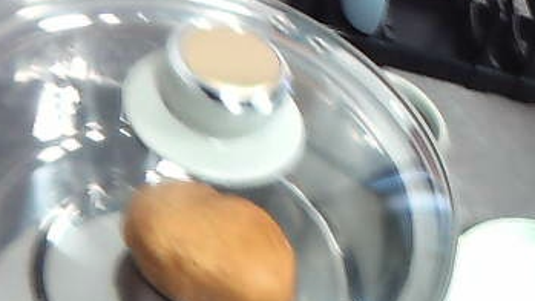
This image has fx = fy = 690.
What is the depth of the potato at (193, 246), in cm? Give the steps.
Physical size ≈ 8.7 cm
Endpoints: (125, 218), (295, 289)
Size in pixels = sqrt((295 - 125)^2 + (289 - 218)^2) = 184 px
Depth = focal length * physical size / size in pixels = 690 * 8.7 / 184 = 32.6 cm
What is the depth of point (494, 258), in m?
0.535
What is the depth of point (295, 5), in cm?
60.1
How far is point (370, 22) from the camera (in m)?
0.567
